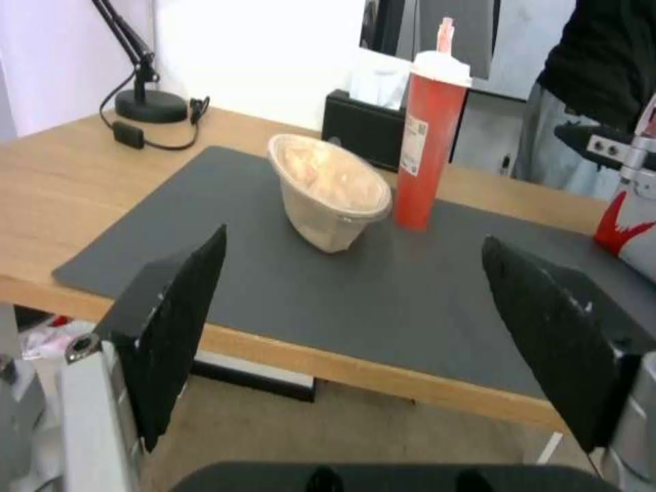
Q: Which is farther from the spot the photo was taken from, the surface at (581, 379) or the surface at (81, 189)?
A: The surface at (81, 189)
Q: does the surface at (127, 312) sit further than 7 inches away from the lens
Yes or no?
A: No
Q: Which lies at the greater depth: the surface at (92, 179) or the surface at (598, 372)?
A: The surface at (92, 179)
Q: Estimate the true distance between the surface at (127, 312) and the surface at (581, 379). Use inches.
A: 5 inches
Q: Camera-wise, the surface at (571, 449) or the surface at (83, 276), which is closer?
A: The surface at (83, 276)
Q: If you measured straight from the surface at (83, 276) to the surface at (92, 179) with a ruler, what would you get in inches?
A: 8 inches
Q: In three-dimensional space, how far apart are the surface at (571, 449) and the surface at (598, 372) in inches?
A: 63 inches
